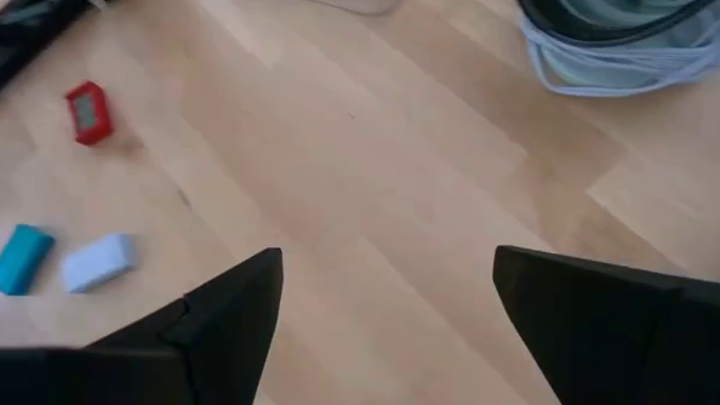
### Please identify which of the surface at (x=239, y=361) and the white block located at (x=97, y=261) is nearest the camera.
In this photo, of the surface at (x=239, y=361) and the white block located at (x=97, y=261), the one closer to the camera is the surface at (x=239, y=361).

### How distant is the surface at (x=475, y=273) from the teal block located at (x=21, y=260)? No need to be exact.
The direct distance between the teal block located at (x=21, y=260) and the surface at (x=475, y=273) works out to 0.42 m.

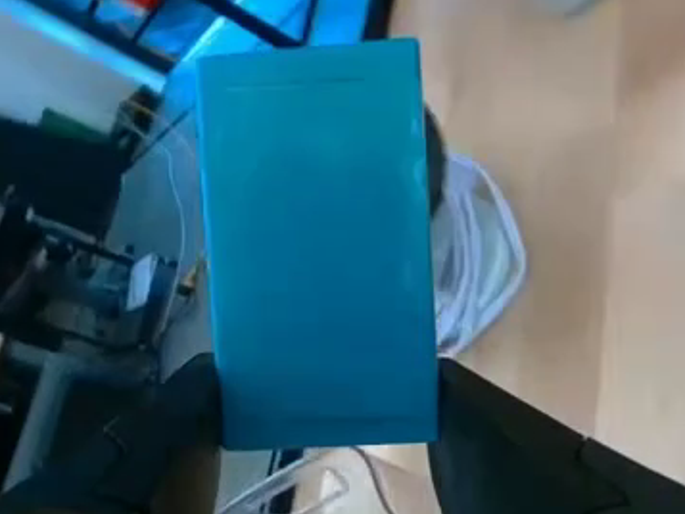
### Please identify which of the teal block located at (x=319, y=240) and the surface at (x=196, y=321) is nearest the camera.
In this photo, of the teal block located at (x=319, y=240) and the surface at (x=196, y=321), the one closer to the camera is the teal block located at (x=319, y=240).

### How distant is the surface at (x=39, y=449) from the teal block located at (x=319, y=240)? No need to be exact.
The direct distance between the teal block located at (x=319, y=240) and the surface at (x=39, y=449) works out to 2.89 m.

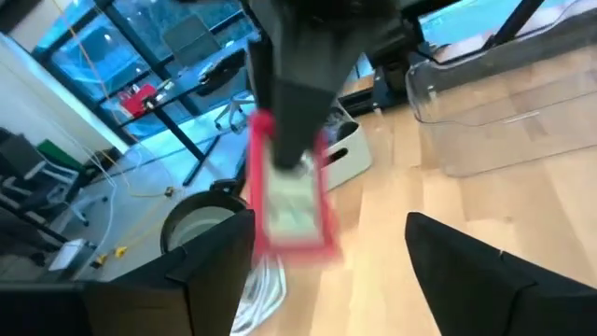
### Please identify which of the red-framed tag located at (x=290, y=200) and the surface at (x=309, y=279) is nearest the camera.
In this photo, of the red-framed tag located at (x=290, y=200) and the surface at (x=309, y=279), the one closer to the camera is the red-framed tag located at (x=290, y=200).

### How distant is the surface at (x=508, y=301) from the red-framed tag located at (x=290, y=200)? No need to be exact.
The direct distance between the red-framed tag located at (x=290, y=200) and the surface at (x=508, y=301) works out to 0.08 m.

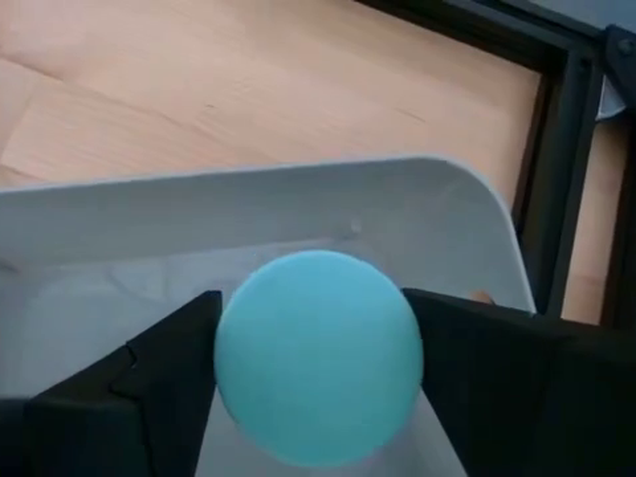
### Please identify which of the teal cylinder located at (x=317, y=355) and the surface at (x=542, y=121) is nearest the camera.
In this photo, of the teal cylinder located at (x=317, y=355) and the surface at (x=542, y=121), the one closer to the camera is the teal cylinder located at (x=317, y=355).

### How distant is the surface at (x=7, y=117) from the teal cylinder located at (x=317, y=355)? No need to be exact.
The direct distance between the teal cylinder located at (x=317, y=355) and the surface at (x=7, y=117) works out to 0.19 m.

